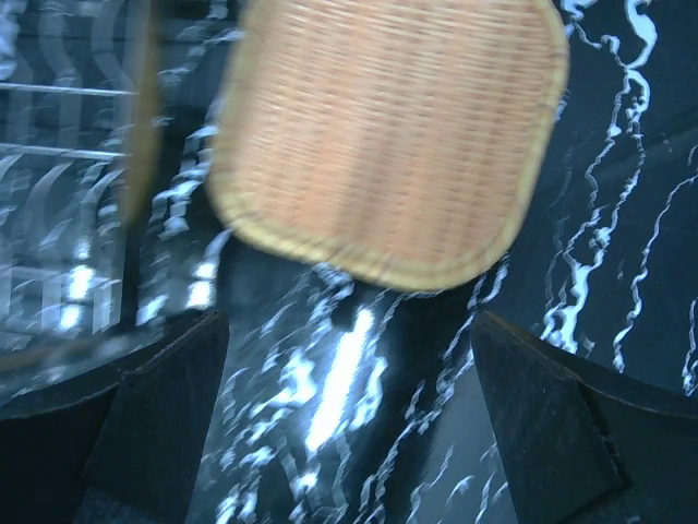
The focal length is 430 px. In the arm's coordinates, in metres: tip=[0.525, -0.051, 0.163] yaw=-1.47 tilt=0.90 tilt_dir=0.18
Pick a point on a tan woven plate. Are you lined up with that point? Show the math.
Tan woven plate: at (382, 142)
Going straight down, the gripper lands at: (372, 300)
Gap right in the image: about 0.008 m
Gap up in the image: about 0.103 m
Image right, in the arm's axes = (cos(yaw), sin(yaw)) = (cos(-1.47), sin(-1.47)) = (0.101, -0.995)
Image up, in the arm's axes = (-sin(yaw), cos(yaw)) = (0.995, 0.101)
Move = gap right * image right + gap up * image up = 0.008 * (0.101, -0.995) + 0.103 * (0.995, 0.101) = (0.103, 0.002) m
Goal = tip + move = (0.525, -0.051) + (0.103, 0.002) = (0.628, -0.049) m
Distance to move = sqrt(0.103^2 + 0.002^2) = 0.103 m
Lined up (within 0.02 m)? 0.103 >= 0.02, so no
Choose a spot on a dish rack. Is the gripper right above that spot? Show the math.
Dish rack: at (69, 57)
Going straight down, the gripper lands at: (372, 300)
Gap right in the image: about -0.236 m
Gap up in the image: about 0.190 m
Image right, in the arm's axes = (cos(yaw), sin(yaw)) = (cos(-1.47), sin(-1.47)) = (0.101, -0.995)
Image up, in the arm's axes = (-sin(yaw), cos(yaw)) = (0.995, 0.101)
Move = gap right * image right + gap up * image up = -0.236 * (0.101, -0.995) + 0.190 * (0.995, 0.101) = (0.165, 0.254) m
Goal = tip + move = (0.525, -0.051) + (0.165, 0.254) = (0.690, 0.203) m
Distance to move = sqrt(0.165^2 + 0.254^2) = 0.303 m
Lined up (within 0.02 m)? 0.303 >= 0.02, so no
